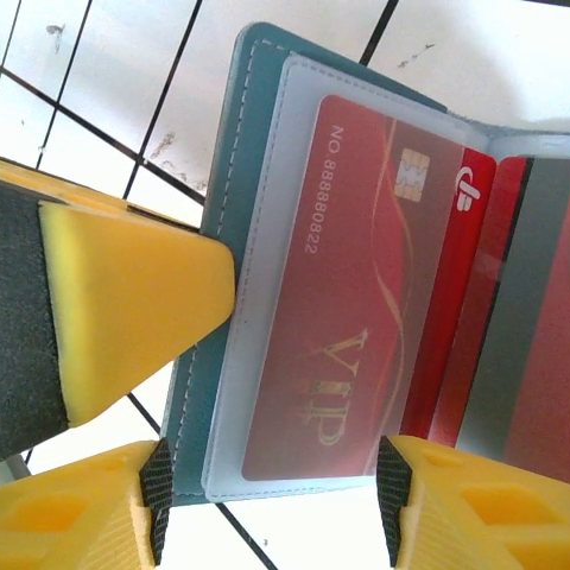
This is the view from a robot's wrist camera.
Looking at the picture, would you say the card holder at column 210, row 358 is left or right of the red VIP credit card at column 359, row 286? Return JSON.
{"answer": "left"}

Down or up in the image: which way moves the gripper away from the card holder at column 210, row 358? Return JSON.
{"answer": "down"}

